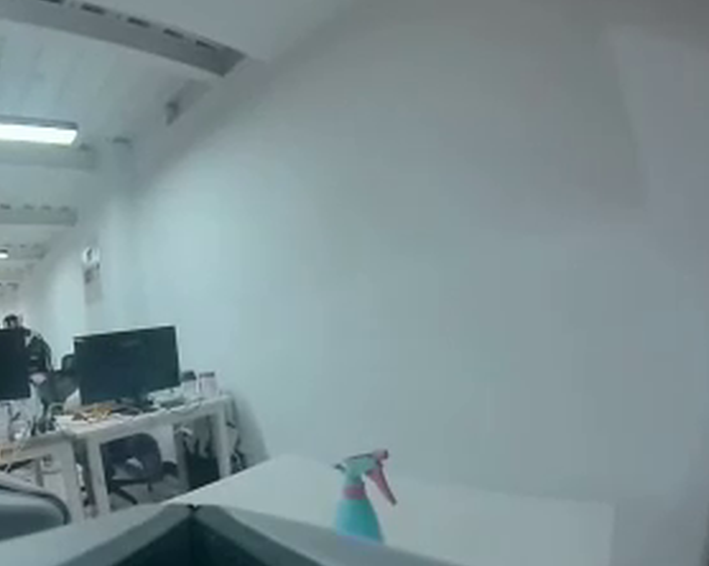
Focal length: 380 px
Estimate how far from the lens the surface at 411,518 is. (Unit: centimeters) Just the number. 67.0
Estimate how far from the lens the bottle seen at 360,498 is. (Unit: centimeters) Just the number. 47.5
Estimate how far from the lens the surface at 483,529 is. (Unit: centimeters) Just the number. 61.5
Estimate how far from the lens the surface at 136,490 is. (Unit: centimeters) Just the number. 206.3
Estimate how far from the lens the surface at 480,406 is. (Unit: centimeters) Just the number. 141.8
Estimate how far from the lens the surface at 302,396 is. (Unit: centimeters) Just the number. 185.3
